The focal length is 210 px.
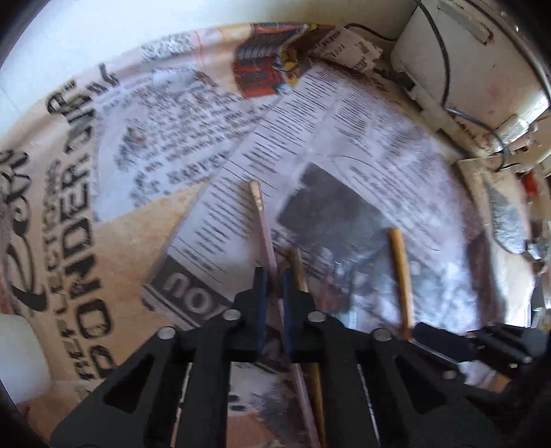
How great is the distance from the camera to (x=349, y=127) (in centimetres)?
17.9

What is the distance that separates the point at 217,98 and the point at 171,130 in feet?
0.17

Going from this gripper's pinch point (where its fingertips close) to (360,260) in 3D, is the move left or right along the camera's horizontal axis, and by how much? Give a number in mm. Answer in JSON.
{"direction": "right", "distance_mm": 60}

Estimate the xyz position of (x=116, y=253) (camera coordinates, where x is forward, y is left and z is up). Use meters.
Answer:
(0.115, 0.110, -0.022)

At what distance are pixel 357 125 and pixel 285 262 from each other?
150mm

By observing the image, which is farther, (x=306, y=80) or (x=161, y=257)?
(x=306, y=80)

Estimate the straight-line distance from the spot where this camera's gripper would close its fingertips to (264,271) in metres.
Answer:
0.02

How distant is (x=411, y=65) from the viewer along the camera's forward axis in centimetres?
18.0

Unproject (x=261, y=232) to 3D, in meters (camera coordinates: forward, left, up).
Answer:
(0.135, 0.009, -0.007)

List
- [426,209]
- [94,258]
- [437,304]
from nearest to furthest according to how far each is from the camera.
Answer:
[94,258] < [437,304] < [426,209]

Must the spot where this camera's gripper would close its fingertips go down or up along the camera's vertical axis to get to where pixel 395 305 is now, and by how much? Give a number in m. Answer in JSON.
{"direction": "down", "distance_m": 0.029}

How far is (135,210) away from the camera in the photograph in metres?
0.13

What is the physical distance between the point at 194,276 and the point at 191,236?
0.084 ft

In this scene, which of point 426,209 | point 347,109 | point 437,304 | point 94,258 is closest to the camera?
point 94,258

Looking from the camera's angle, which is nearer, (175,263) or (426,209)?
(175,263)

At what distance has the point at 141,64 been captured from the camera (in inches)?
4.99

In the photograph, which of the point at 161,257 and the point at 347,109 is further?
the point at 347,109

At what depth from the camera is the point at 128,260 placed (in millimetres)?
116

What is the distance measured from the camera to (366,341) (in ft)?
0.21

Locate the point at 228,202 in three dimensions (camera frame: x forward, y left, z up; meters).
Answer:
(0.139, 0.031, 0.013)

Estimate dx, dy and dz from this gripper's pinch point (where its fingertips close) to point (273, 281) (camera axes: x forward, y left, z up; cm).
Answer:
(-0.5, 0.1, -0.1)

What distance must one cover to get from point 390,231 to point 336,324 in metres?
0.11

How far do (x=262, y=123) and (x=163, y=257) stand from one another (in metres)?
0.13

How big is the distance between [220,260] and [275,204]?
0.169 feet

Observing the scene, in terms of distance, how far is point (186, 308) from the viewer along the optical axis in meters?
0.11

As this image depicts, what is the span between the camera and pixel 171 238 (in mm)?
126

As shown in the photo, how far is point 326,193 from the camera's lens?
0.492ft
